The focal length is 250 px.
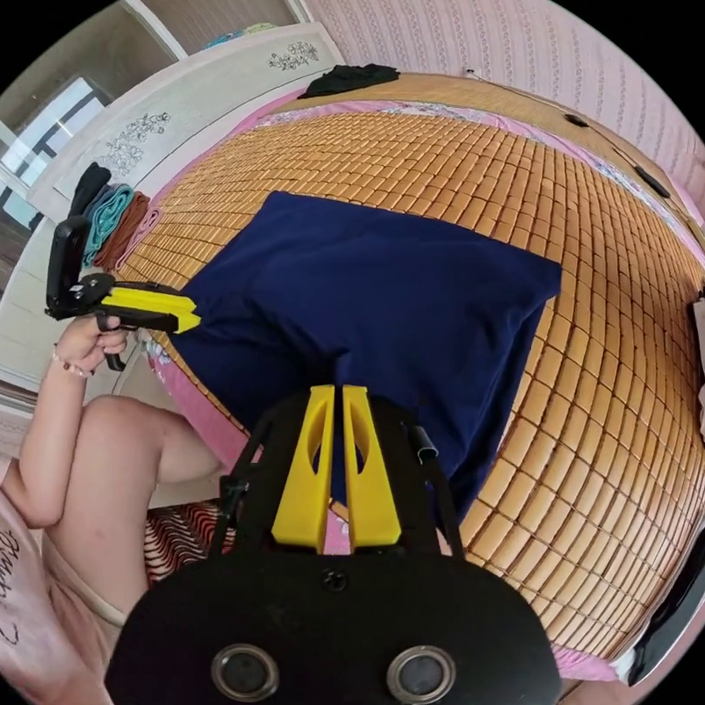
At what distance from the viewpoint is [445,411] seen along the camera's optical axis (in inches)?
8.31

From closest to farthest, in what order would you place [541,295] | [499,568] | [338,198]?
1. [499,568]
2. [541,295]
3. [338,198]

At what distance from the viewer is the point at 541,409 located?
0.202 metres

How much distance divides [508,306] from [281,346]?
25.9 cm

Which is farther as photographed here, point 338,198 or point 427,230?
point 338,198

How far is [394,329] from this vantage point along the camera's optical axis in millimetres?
261

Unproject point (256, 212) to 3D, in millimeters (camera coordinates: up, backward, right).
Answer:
(274, -419, -178)

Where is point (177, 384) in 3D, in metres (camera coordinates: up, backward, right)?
(-0.044, -0.334, -0.282)

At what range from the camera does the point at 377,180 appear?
1.356 ft

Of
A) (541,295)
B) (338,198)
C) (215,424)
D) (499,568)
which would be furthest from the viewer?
(338,198)

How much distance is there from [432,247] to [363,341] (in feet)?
0.515

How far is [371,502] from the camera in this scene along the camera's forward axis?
63 millimetres

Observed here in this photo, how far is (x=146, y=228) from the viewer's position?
0.629m

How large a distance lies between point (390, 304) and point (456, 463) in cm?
17.8

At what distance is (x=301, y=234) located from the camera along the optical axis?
358 millimetres

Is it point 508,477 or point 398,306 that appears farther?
point 398,306

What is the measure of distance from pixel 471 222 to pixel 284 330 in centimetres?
31.1

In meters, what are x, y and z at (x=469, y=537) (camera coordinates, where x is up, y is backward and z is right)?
(-0.164, -0.170, 0.112)

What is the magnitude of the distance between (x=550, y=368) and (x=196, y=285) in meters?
0.524

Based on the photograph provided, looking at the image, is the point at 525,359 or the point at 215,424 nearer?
the point at 525,359

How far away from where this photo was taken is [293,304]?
300 millimetres

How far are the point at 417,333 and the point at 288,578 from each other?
24.1 cm

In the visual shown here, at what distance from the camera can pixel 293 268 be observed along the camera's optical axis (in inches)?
12.86
